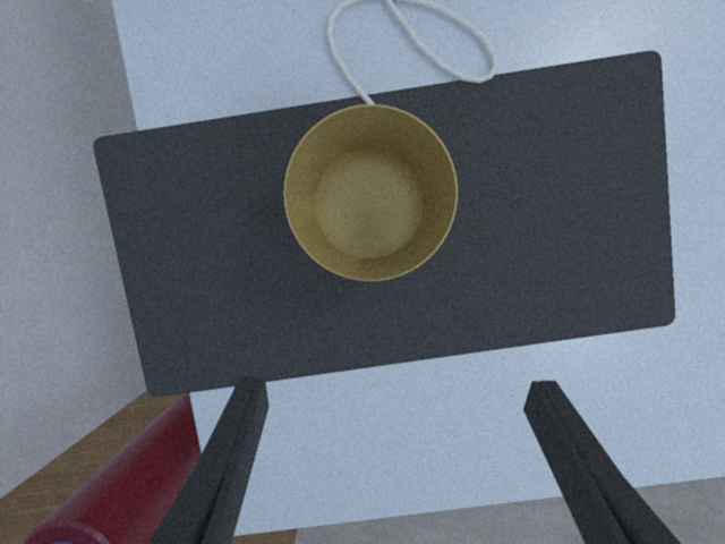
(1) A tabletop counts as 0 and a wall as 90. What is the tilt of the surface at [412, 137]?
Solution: 88 degrees
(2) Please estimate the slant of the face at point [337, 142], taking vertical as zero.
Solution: 5 degrees
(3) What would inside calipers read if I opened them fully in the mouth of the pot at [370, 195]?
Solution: 10.0 cm
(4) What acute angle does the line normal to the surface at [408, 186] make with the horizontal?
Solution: 90 degrees
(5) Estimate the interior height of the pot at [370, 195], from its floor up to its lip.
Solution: 8.7 cm
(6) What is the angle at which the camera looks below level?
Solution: 83 degrees
